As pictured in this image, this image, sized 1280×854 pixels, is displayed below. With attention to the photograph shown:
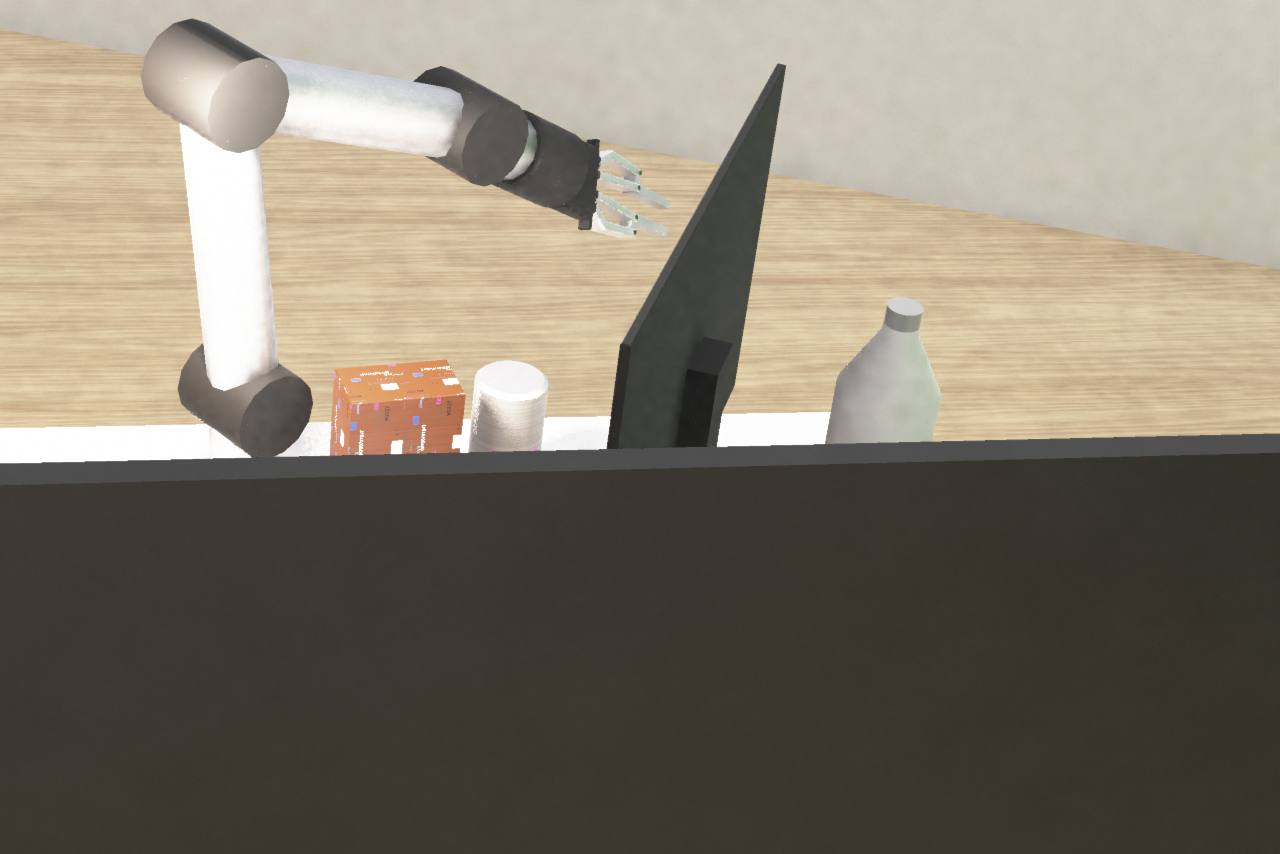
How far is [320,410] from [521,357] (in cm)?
37.8

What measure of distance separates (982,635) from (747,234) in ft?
2.444

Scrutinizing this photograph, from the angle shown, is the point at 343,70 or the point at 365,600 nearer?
the point at 365,600

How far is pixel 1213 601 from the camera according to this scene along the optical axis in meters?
1.456

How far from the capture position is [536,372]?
2212 millimetres

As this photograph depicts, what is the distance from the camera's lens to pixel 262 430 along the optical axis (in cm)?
207.4

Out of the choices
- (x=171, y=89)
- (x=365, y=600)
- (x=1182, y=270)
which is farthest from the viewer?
(x=1182, y=270)

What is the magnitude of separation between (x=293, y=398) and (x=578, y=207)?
1.167ft

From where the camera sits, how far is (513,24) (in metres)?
4.679

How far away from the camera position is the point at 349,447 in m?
2.069

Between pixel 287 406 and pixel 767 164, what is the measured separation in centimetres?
46.2

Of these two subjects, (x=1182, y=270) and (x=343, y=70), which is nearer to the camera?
(x=343, y=70)

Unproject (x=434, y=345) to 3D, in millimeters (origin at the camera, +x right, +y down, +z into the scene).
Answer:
(-338, -134, 4044)

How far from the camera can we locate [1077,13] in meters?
4.467

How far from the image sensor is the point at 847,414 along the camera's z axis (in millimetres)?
2022

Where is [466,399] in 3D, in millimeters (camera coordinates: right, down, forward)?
(-276, -44, 3913)

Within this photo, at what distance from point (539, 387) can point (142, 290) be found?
204.0 cm

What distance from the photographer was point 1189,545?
1427mm

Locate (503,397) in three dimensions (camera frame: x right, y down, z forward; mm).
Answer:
(-121, -26, 2174)

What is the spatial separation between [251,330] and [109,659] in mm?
756

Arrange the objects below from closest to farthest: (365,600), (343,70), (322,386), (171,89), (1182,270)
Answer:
(365,600) < (171,89) < (343,70) < (322,386) < (1182,270)

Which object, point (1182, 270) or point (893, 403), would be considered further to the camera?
point (1182, 270)

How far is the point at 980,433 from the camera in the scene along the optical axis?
401.1cm
